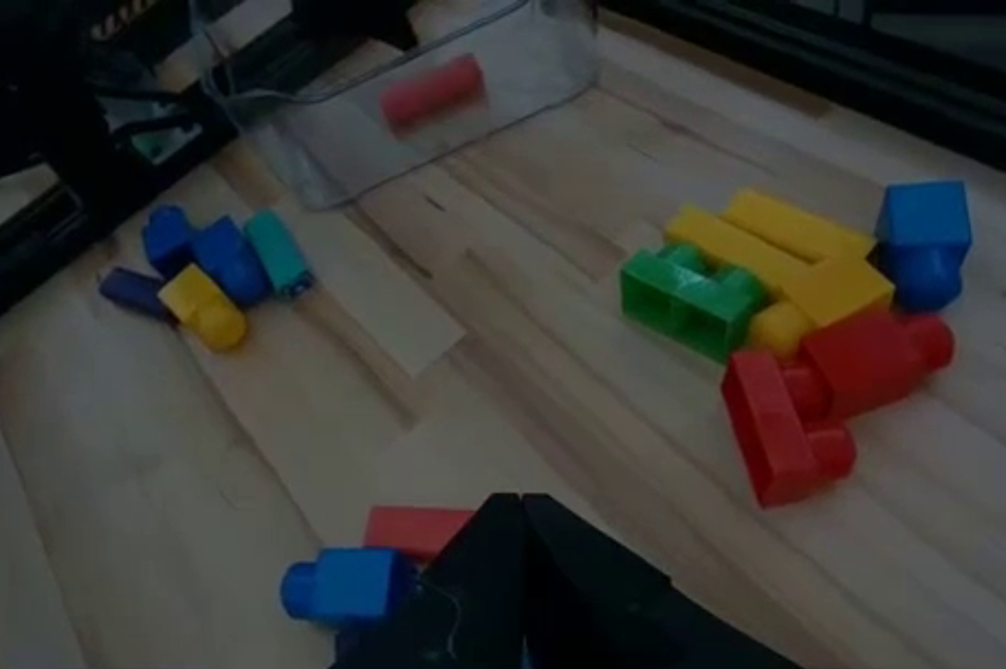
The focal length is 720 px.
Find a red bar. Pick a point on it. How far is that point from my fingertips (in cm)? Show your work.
Where the fingertips would meet: pixel (525, 523), depth: about 10.9 cm
Red bar: pixel (432, 93), depth: about 50.0 cm
Forward = object depth - fingertip depth = 50.0 - 10.9 = 39.1 cm
Right of the fingertips: about -2.7 cm
Down from the fingertips: about -23.4 cm
Straight-line distance = sqrt(forward^2 + right^2 + down^2) = sqrt(39.1^2 + (-2.7)^2 + (-23.4)^2) = 45.6 cm
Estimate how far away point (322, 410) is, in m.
0.416
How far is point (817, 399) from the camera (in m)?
0.312
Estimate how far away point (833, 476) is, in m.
0.300
